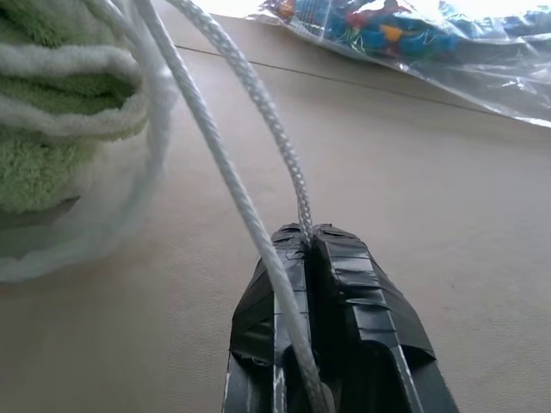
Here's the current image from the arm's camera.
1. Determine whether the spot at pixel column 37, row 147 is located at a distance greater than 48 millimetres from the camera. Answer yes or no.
Yes.
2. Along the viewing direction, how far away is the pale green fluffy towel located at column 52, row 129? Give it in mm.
89 millimetres.
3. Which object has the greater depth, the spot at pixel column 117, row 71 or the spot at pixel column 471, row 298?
The spot at pixel column 471, row 298.
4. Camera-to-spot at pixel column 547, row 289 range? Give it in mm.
123 millimetres.
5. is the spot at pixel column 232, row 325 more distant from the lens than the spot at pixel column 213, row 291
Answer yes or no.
No.
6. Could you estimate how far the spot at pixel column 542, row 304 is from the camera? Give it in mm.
119 millimetres.
